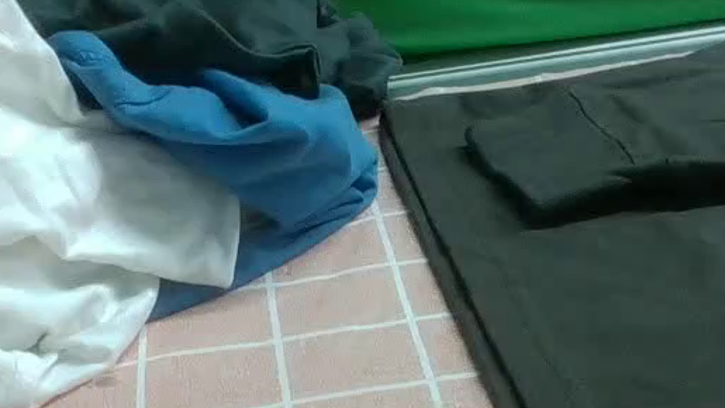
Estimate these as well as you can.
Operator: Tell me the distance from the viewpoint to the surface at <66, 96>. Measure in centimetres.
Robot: About 45.5 centimetres.
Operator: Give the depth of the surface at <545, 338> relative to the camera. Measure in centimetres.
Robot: About 42.6 centimetres.
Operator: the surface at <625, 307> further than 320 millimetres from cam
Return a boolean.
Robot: True
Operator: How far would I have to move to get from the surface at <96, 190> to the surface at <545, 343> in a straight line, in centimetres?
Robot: About 16.4 centimetres.
